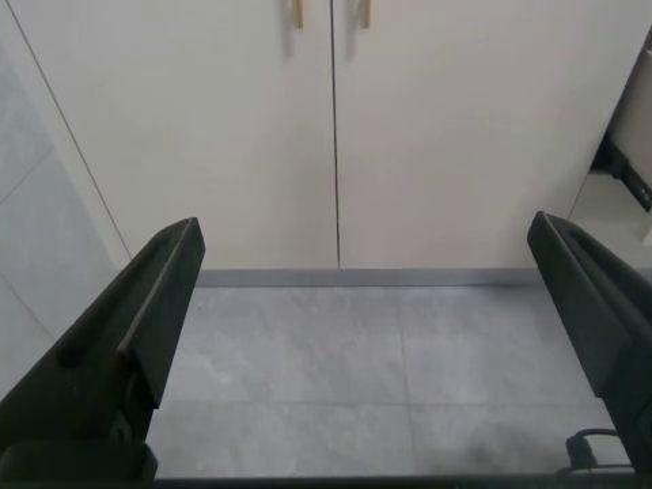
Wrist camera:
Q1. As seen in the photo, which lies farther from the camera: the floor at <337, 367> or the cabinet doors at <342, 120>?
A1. the floor

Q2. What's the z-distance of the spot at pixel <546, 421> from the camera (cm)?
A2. 74.2 cm

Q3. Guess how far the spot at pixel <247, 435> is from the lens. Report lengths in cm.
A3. 76.0 cm

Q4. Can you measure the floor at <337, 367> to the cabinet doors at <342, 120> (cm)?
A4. 47.2 cm

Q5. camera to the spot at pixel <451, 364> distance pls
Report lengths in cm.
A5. 83.7 cm

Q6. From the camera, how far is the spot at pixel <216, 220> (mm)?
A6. 798 mm

